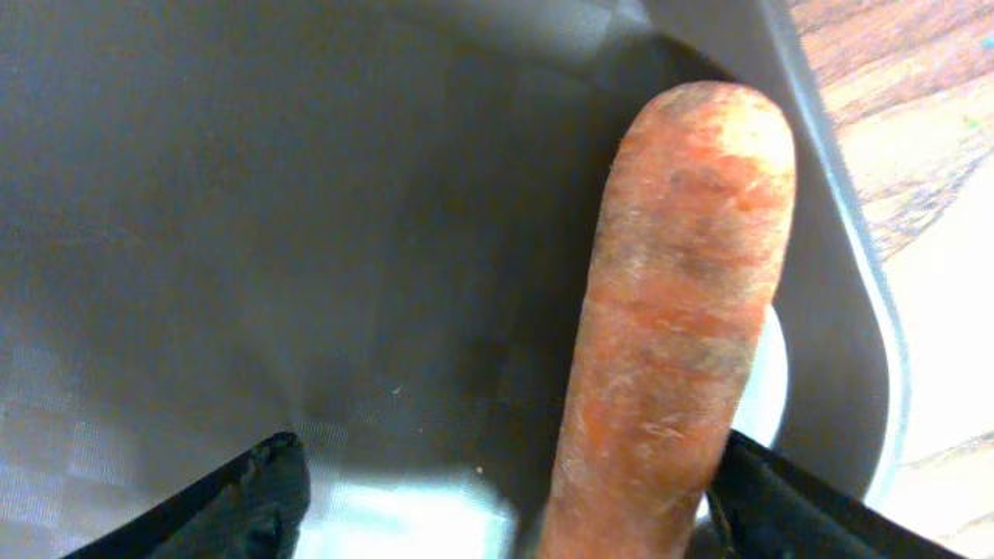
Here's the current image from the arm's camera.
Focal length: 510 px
the carrot at 699,194 distance from fingertips (centimetres): 6
